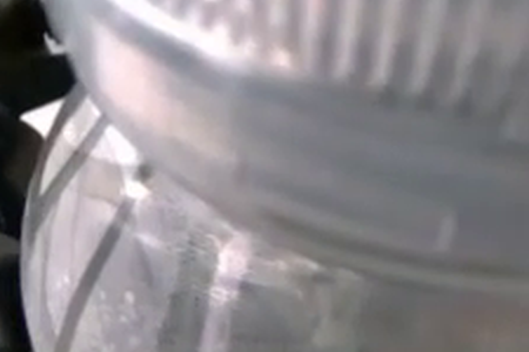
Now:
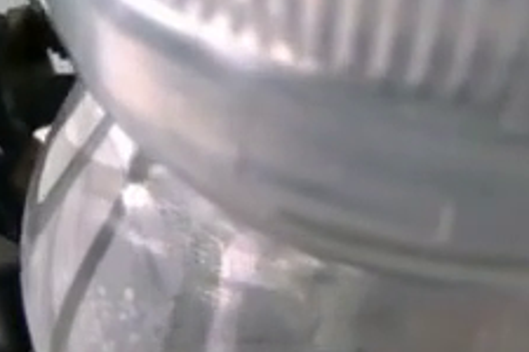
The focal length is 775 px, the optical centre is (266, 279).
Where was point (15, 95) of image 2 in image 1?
out of view
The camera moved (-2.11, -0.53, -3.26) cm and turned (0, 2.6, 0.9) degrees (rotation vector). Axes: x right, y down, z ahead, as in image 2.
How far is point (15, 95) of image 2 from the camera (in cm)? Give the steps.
Match in image 1: out of view, so can't triangulate
Depth by eye ≈ 41.0 cm
